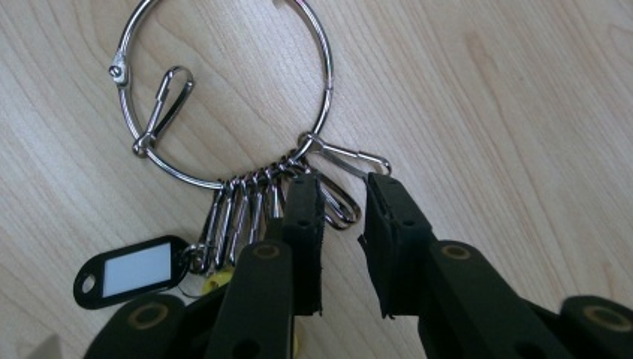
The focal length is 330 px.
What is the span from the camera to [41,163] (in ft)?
0.41

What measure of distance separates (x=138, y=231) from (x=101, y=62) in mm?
68

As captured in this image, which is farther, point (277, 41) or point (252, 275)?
point (277, 41)

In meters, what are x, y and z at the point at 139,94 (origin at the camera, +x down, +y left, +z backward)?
(-0.034, 0.070, -0.128)

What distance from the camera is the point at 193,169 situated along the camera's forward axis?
130 millimetres

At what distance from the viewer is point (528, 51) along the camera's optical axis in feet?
0.45

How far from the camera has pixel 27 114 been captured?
12.5cm

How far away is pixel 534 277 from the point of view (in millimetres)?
140

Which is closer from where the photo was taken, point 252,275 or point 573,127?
point 252,275

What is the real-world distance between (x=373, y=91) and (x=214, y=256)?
0.09 meters

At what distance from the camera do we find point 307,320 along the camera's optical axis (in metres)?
0.14

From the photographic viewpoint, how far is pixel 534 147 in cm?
13.9

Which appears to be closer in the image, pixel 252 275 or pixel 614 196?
pixel 252 275

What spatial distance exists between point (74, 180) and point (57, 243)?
2.6 centimetres

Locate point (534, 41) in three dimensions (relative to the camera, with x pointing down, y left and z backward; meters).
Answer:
(-0.059, -0.093, -0.137)

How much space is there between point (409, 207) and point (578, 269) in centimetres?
11.3

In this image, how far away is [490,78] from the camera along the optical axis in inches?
5.38

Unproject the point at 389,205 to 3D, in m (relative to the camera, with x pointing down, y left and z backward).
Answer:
(0.007, -0.019, -0.083)

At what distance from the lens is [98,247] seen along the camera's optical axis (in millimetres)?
128

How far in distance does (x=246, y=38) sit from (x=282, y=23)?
0.051 ft

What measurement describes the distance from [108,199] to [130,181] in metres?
0.01
